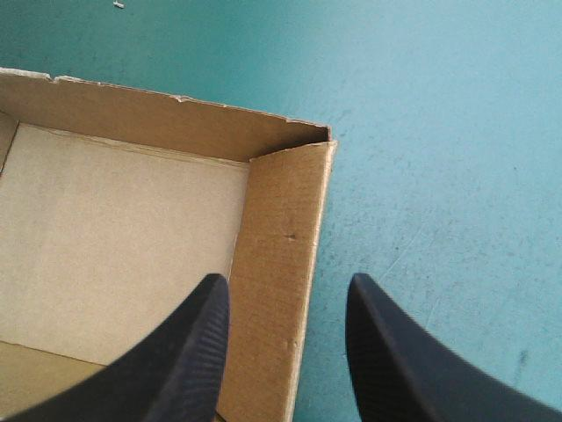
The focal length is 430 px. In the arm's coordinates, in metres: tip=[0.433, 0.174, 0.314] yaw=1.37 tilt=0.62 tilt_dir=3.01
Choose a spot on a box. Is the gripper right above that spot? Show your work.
Box: pixel (137, 192)
Going straight down, the gripper lands at: (293, 303)
Offset right in the image ≈ -0.121 m
Offset up in the image ≈ 0.080 m
Image right, in the arm's axes = (cos(yaw), sin(yaw)) = (cos(1.37), sin(1.37)) = (0.199, 0.980)
Image up, in the arm's axes = (-sin(yaw), cos(yaw)) = (-0.980, 0.199)
Move = offset right × image right + offset up × image up = -0.121 × (0.199, 0.980) + 0.080 × (-0.980, 0.199) = (-0.102, -0.103) m
New position = tip + move = (0.433, 0.174) + (-0.102, -0.103) = (0.331, 0.071) m
Length of the move = √((-0.102)² + (-0.103)²) = 0.145 m
Lined up (within 0.02 m)? 0.145 ≥ 0.02, so no
